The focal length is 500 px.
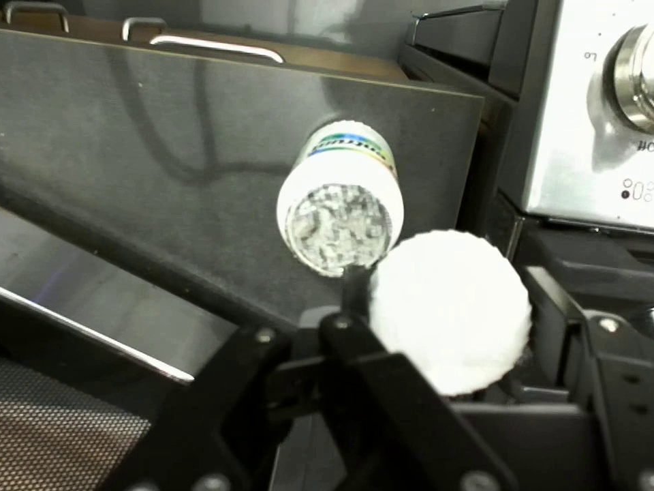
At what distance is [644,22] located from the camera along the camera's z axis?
7.86 inches

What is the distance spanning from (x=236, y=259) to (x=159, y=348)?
0.077 metres

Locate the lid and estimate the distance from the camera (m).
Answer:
(452, 316), 0.158 m

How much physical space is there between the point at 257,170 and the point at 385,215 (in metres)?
0.126

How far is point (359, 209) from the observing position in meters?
0.195

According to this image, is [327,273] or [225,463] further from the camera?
[327,273]

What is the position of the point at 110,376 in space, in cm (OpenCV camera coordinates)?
(-11.4, 6.9, 27.2)

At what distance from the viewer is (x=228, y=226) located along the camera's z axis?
12.39 inches

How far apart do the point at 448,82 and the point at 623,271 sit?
0.964ft

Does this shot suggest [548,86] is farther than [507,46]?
No

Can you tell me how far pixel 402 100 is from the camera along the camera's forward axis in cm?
27.4

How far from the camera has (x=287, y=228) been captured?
200 mm

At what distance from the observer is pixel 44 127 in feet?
0.990

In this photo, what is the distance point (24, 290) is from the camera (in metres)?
0.258

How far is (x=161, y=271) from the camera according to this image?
0.331m

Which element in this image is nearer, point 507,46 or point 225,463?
point 225,463

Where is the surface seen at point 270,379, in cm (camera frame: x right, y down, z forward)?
(-1.2, 2.9, 10.8)
